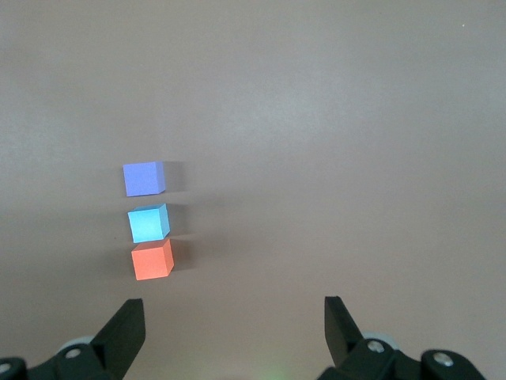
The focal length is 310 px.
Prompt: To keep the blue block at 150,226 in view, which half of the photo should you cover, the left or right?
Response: Right

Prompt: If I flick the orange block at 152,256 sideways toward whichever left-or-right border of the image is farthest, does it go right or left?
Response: Right

